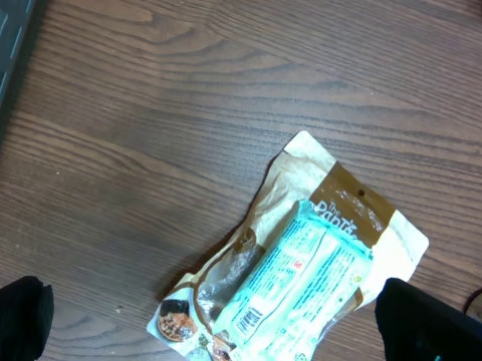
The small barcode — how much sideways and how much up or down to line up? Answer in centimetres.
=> Right: 3.7 cm, down: 13.9 cm
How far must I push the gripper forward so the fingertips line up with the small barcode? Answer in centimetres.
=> About 11.0 cm
